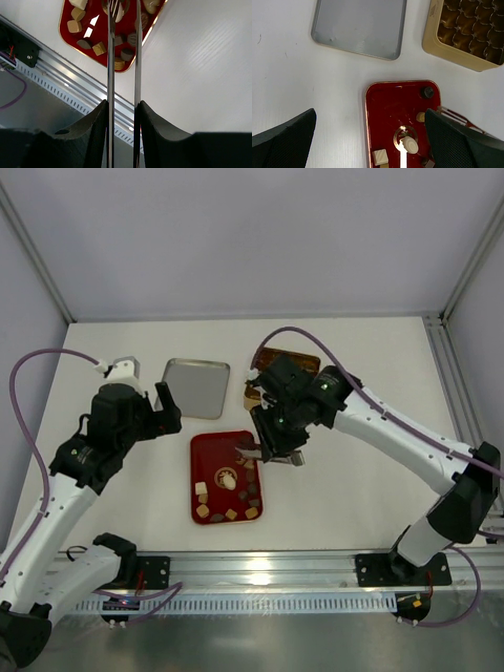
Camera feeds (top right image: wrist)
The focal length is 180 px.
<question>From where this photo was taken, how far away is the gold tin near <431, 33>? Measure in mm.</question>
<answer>Roughly 374 mm</answer>
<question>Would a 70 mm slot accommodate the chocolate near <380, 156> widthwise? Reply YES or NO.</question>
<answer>YES</answer>
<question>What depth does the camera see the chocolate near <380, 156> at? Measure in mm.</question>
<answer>Roughly 338 mm</answer>
